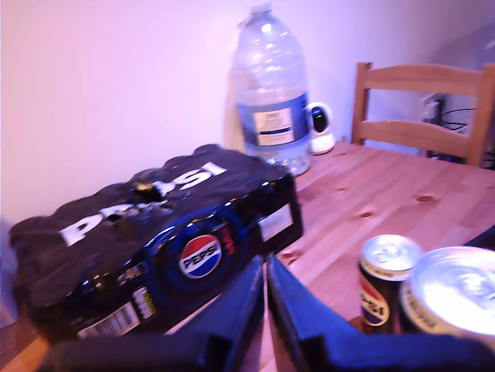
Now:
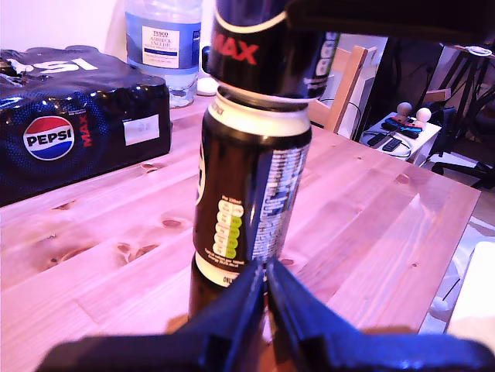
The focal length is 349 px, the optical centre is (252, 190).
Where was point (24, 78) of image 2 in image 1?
[170, 202]
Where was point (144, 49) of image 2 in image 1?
[259, 133]
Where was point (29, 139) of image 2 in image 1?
[185, 262]
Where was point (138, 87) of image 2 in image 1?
[265, 183]
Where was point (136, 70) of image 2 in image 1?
[259, 162]
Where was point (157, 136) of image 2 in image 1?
[290, 223]
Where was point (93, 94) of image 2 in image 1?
[228, 203]
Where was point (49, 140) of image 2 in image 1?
[201, 258]
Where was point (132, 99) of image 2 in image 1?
[263, 197]
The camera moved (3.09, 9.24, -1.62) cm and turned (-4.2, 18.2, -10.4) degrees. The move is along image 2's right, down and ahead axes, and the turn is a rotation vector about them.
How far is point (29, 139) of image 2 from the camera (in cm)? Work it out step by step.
Match in image 1: (185, 262)
Lens distortion: small
Corrected for the turn = (185, 262) rotated by (4.2, -18.2, 10.4) degrees = (49, 217)
Disparity in y = 217 − 139 = 78 px
Pixels from centre = 217 − 190 = 27 px
Depth = (focal length × move down − pixels from centre × move ahead) ÷ disparity = (349 × 9.24 − 27 × (-1.62)) ÷ 78 = (3224.76 − (-43.74)) ÷ 78 = 3268.5 ÷ 78 = 41.9 cm
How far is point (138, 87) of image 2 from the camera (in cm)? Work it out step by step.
Match in image 1: (265, 183)
Lens distortion: small
Corrected for the turn = (265, 183) rotated by (4.2, -18.2, 10.4) degrees = (155, 149)
Disparity in y = 149 − 87 = 62 px
Pixels from centre = 149 − 190 = -41 px
Depth = (focal length × move down − pixels from centre × move ahead) ÷ disparity = (349 × 9.24 − (-41) × (-1.62)) ÷ 62 = (3224.76 − 66.42) ÷ 62 = 3158.34 ÷ 62 = 50.9 cm
